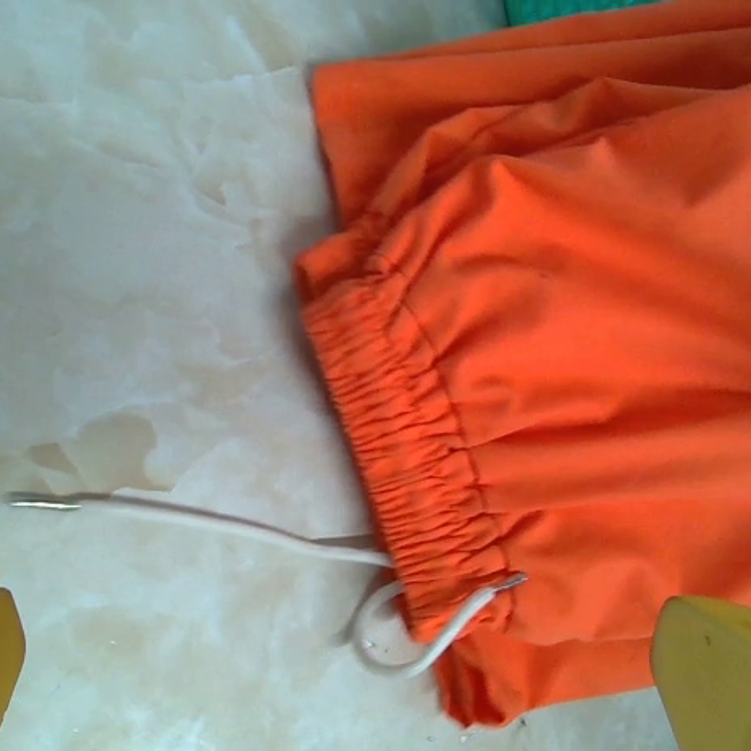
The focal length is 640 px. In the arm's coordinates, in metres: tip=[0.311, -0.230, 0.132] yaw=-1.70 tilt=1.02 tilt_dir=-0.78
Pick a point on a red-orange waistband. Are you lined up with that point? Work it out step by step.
Red-orange waistband: at (407, 420)
Where the gripper would land if lowered straight down: (38, 602)
Gap right in the picture ≈ 0.113 m
Gap up in the picture ≈ 0.065 m
Picture right, in the arm's axes = (cos(yaw), sin(yaw)) = (cos(-1.70), sin(-1.70)) = (-0.129, -0.992)
Picture up, in the arm's axes = (-sin(yaw), cos(yaw)) = (0.992, -0.129)
Move = gap right × picture right + gap up × picture up = 0.113 × (-0.129, -0.992) + 0.065 × (0.992, -0.129) = (0.050, -0.120) m
New position = tip + move = (0.311, -0.230) + (0.050, -0.120) = (0.361, -0.350) m
Distance to move = √(0.050² + (-0.120)²) = 0.130 m
Lined up (within 0.02 m)? 0.130 ≥ 0.02, so no
